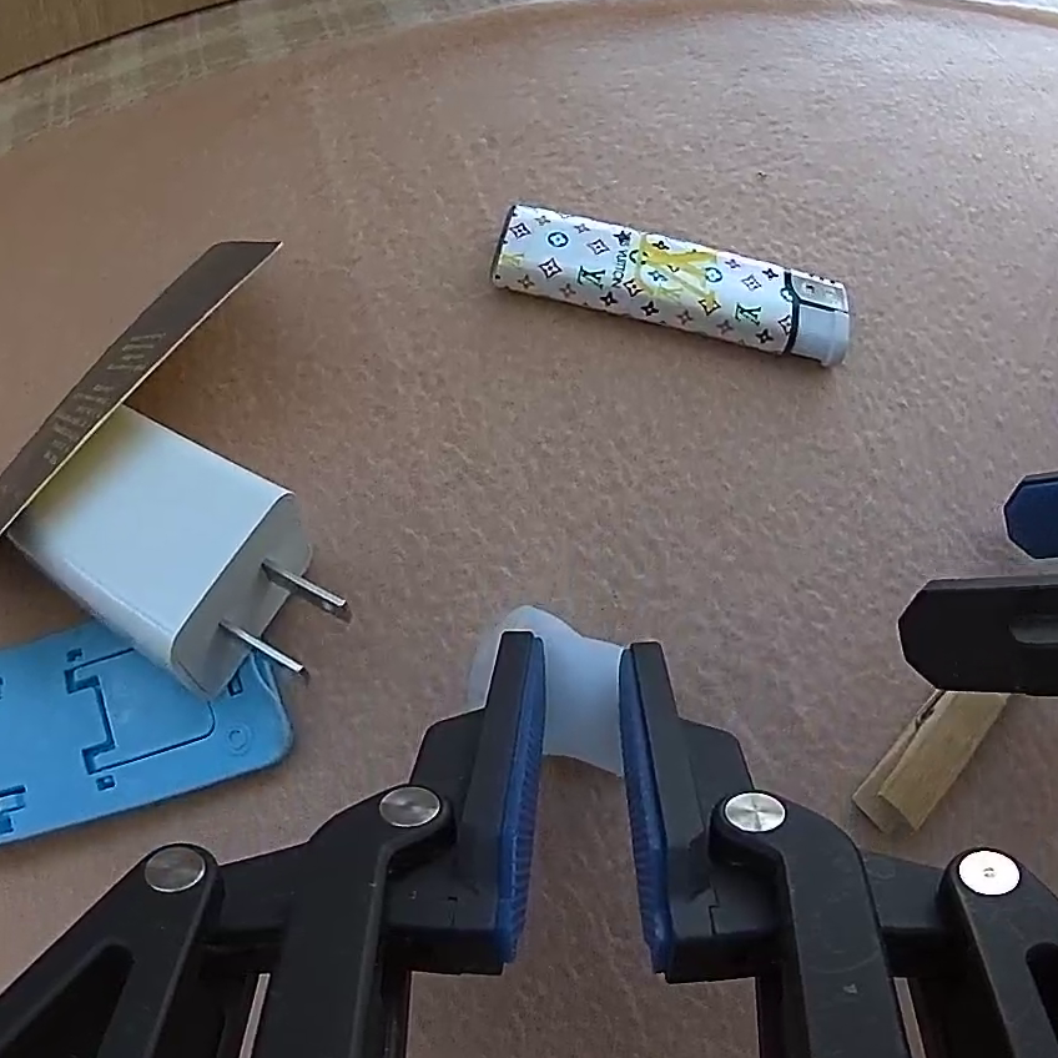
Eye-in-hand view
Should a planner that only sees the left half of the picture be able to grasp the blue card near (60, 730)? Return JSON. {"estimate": "yes"}
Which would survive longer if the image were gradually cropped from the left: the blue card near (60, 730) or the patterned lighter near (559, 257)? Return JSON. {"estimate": "the patterned lighter"}
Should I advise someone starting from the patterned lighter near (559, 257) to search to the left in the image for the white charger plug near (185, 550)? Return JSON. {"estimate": "yes"}
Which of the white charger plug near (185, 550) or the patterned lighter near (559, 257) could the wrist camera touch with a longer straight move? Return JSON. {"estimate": "the patterned lighter"}
